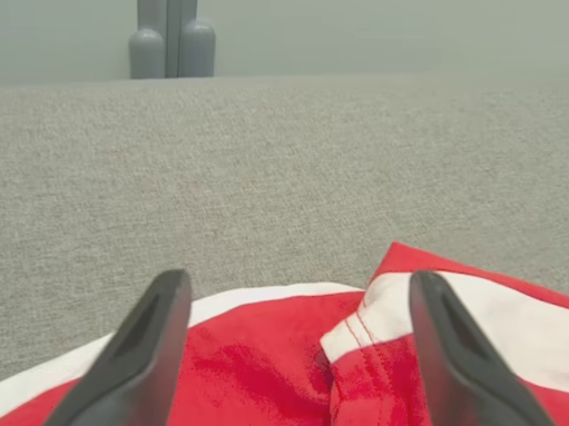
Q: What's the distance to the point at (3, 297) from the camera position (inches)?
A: ~8.3 in.
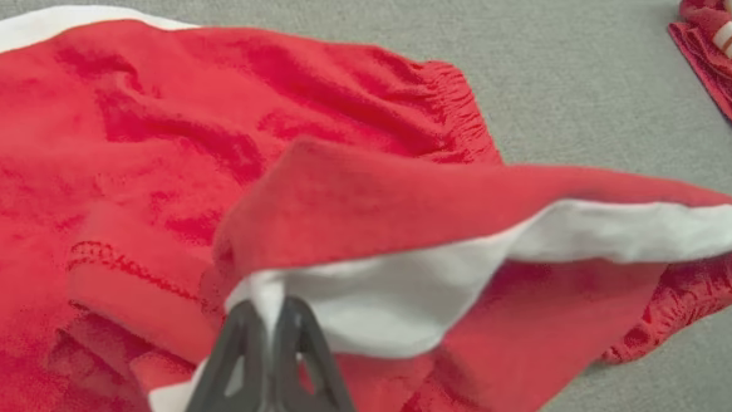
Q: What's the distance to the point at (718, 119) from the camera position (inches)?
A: ~16.4 in.
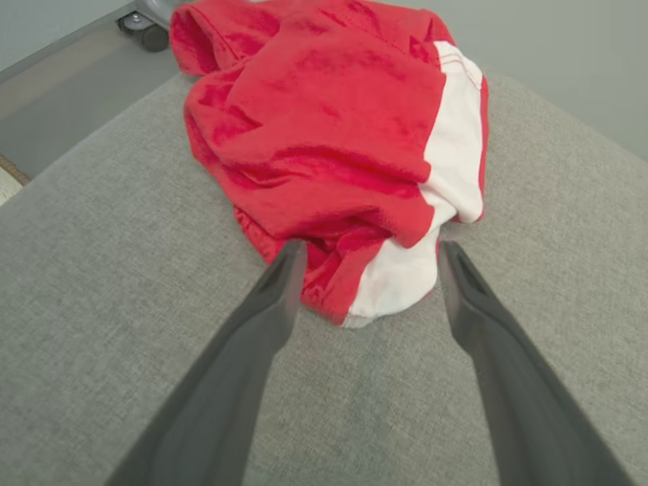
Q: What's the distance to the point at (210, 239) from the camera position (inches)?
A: ~6.4 in.
